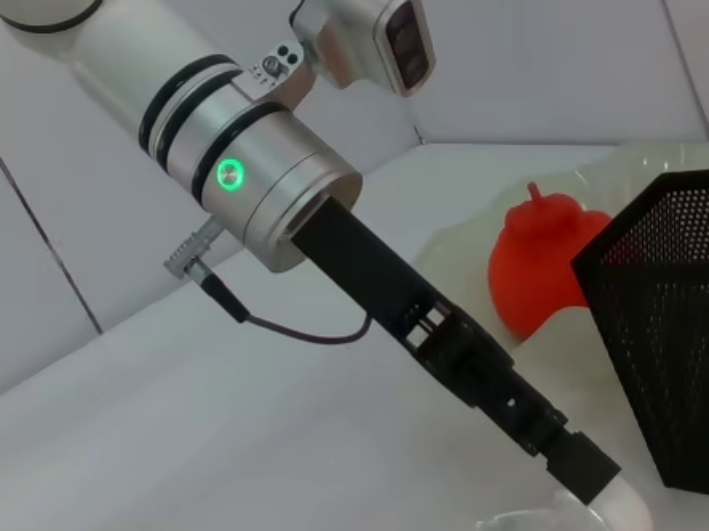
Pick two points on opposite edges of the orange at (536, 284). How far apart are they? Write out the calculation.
Real size ≈ 8.4 cm
Edges: (518, 337), (568, 196)
Size in the image = sqrt((568 - 518)^2 + (337 - 196)^2) = 150 px
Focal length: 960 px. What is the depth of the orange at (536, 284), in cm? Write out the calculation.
Distance from the camera = focal length * real size / size in the image = 960 * 8.4 / 150 = 53.8 cm
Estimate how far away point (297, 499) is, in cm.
51.4
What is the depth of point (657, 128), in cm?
73.2
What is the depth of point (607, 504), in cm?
35.1
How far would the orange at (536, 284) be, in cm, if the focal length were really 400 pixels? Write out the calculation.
Distance from the camera = focal length * real size / size in the image = 400 * 8.4 / 150 = 22.4 cm
